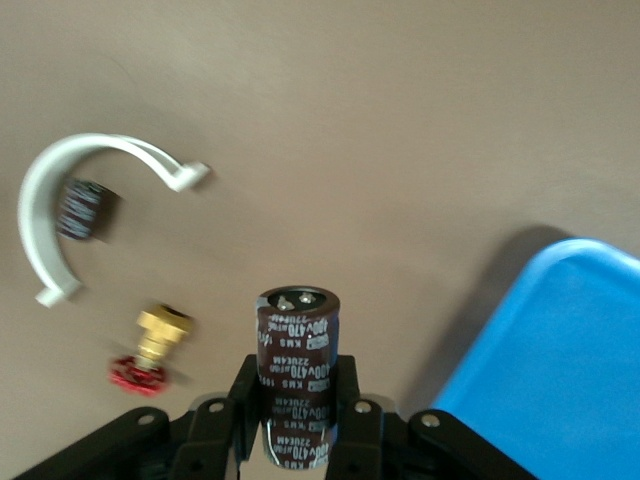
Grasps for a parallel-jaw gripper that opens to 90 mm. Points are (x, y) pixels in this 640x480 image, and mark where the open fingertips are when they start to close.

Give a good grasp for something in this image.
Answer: [[51, 146], [75, 175]]

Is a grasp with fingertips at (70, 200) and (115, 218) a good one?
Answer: Yes

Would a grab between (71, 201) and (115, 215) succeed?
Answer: Yes

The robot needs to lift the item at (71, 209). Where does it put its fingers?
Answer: [[90, 165], [90, 248]]

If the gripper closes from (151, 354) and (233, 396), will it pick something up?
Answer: No

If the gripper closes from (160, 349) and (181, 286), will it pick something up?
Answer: No

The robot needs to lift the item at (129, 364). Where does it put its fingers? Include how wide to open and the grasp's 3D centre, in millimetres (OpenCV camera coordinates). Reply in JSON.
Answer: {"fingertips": [[141, 332], [182, 353]], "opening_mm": 43, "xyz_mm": [-150, 92, 360]}

